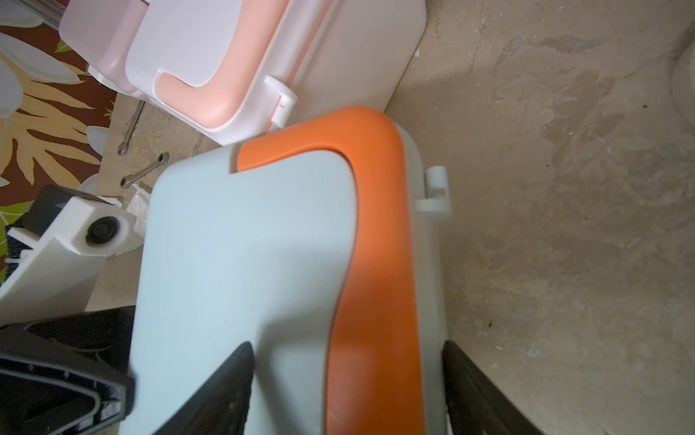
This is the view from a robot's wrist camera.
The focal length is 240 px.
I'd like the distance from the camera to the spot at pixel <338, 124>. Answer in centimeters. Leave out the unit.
9.6
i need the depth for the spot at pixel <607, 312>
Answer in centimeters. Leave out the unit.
16.6
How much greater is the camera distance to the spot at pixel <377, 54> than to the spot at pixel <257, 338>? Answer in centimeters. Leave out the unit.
11.7
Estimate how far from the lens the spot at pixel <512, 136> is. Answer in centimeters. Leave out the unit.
20.8
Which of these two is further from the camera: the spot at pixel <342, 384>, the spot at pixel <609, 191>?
spot at pixel <609, 191>
